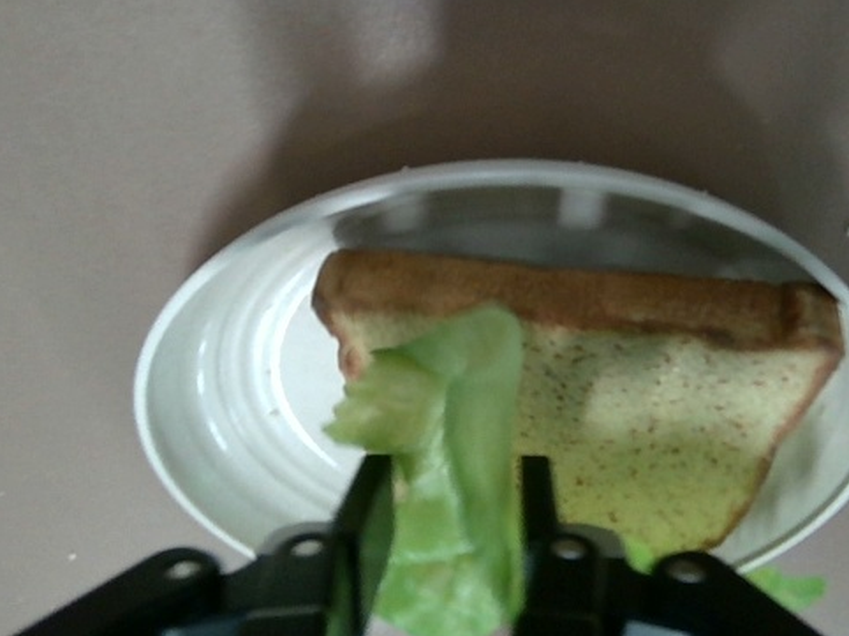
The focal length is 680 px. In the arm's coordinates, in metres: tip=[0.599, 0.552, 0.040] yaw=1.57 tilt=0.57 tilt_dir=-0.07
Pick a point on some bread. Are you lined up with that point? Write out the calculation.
Bread: pixel (677, 388)
Spot straight below the gripper: (459, 497)
Offset right in the image ≈ 0.051 m
Offset up in the image ≈ 0.023 m
Image right, in the arm's axes = (cos(yaw), sin(yaw)) = (cos(1.57), sin(1.57)) = (0.001, 1.000)
Image up, in the arm's axes = (-sin(yaw), cos(yaw)) = (-1.000, 0.001)
Move = offset right × image right + offset up × image up = 0.051 × (0.001, 1.000) + 0.023 × (-1.000, 0.001) = (-0.023, 0.051) m
Target = tip + move = (0.599, 0.552) + (-0.023, 0.051) = (0.576, 0.603) m
Length of the move = √((-0.023)² + 0.051²) = 0.056 m
Lined up (within 0.02 m)? 0.056 ≥ 0.02, so no
